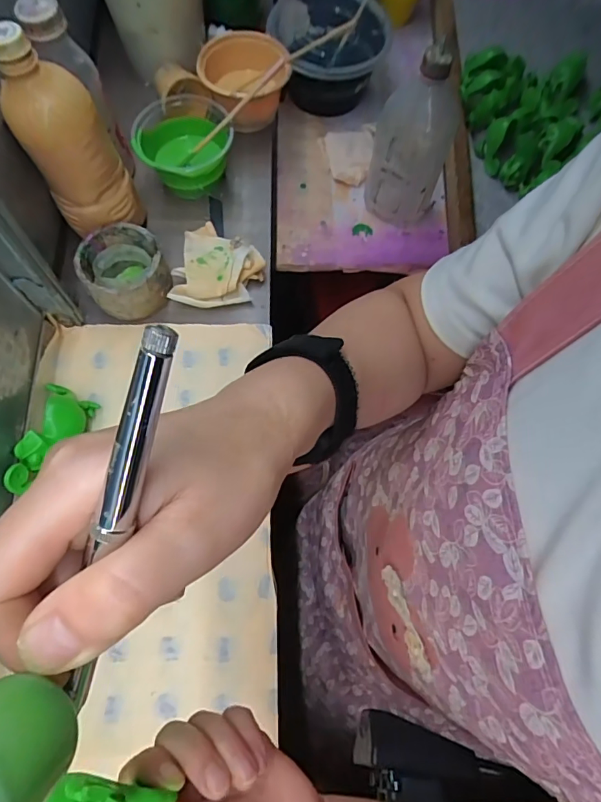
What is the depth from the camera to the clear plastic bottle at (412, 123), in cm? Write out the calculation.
Opposite edges: (443, 43), (383, 221)
Physical span parallel to the image plane ≈ 22.3 cm
Span in the image = √((443 - 383)² + (221 - 43)²) = 188 px
Focal length ≈ 470 px
Depth = focal length × physical span / span in the image = 470 × 22.3 / 188 = 55.8 cm
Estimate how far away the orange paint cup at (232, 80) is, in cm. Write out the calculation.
Opposite edges: (243, 31), (243, 133)
Physical span parallel to the image plane ≈ 13.2 cm
Span in the image = 133 - 31 = 102 px
Depth = focal length × physical span / span in the image = 470 × 13.2 / 102 = 60.8 cm
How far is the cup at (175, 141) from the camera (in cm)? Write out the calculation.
Opposite edges: (183, 94), (183, 197)
Physical span parallel to the image plane ≈ 12.9 cm
Span in the image = 197 - 94 = 103 px
Depth = focal length × physical span / span in the image = 470 × 12.9 / 103 = 58.9 cm
